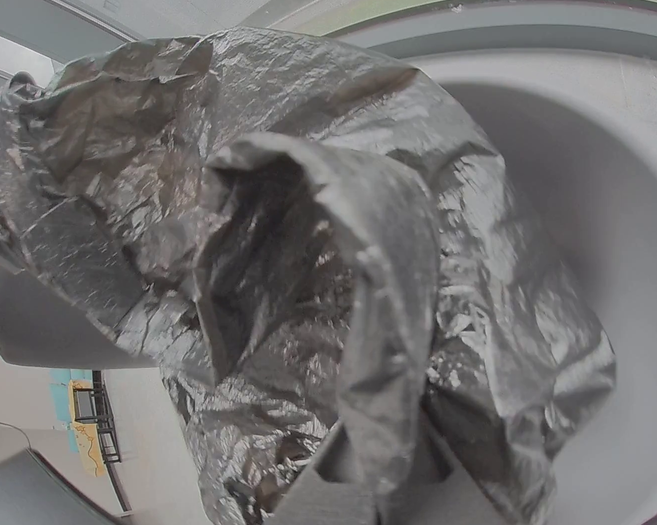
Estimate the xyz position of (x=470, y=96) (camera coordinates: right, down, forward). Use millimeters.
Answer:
(199, -245, 296)

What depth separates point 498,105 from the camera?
0.268 m

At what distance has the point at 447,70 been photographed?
0.323 m

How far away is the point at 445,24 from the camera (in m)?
0.286

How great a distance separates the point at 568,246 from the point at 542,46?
31.0 cm

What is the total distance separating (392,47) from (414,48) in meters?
0.042

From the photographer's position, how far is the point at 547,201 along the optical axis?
0.224m

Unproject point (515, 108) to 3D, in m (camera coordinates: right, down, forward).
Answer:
(0.242, -0.209, 0.253)

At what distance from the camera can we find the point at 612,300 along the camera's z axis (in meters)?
0.167

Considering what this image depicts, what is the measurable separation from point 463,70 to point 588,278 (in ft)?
1.154

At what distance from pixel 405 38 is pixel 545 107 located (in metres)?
0.264

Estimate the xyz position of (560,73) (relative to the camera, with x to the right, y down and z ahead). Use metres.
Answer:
(0.305, -0.264, 0.208)

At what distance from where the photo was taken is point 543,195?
0.228 m

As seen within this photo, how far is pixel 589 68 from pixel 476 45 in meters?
0.178

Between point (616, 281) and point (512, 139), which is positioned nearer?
point (616, 281)

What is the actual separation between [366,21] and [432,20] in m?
0.154

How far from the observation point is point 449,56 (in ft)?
1.057

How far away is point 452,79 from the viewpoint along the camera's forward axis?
1.039 ft

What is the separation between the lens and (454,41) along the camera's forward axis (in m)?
0.297
